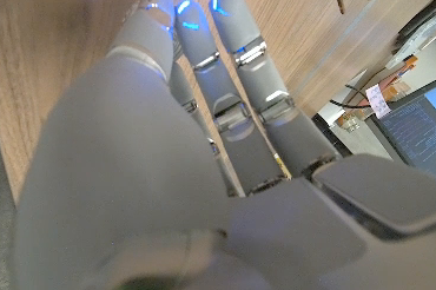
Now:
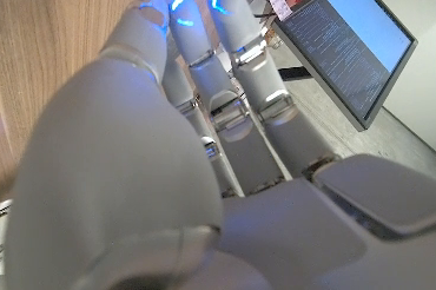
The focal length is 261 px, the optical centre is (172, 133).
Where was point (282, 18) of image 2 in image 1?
[379, 115]
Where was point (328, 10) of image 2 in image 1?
[430, 112]
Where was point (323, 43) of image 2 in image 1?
[426, 149]
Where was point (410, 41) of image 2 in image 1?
out of view
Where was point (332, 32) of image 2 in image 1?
out of view
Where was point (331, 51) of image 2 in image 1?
out of view
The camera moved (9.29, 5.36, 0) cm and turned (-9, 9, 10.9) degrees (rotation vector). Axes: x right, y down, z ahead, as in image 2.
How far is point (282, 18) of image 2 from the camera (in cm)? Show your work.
Same point in image 1: (379, 115)
Lens distortion: small, but non-square pixels can throw off triangulation
Estimated depth ≈ 74.9 cm
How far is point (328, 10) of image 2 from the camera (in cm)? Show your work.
Same point in image 1: (430, 112)
Lens distortion: small, but non-square pixels can throw off triangulation
Estimated depth ≈ 85.6 cm
